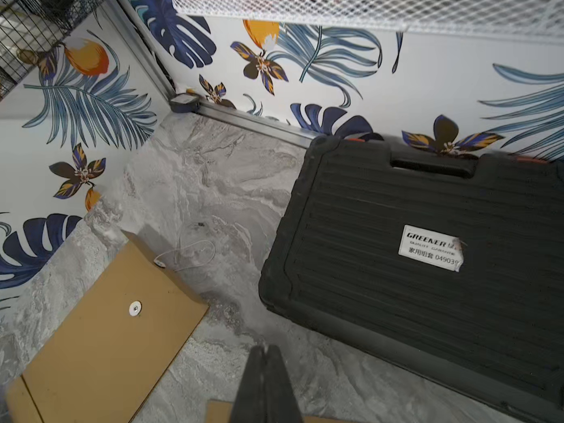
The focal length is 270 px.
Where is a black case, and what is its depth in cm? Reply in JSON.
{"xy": [512, 329], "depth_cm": 28.0}
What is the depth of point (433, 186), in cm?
37.2
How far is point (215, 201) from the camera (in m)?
0.563
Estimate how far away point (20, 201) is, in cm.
58.9
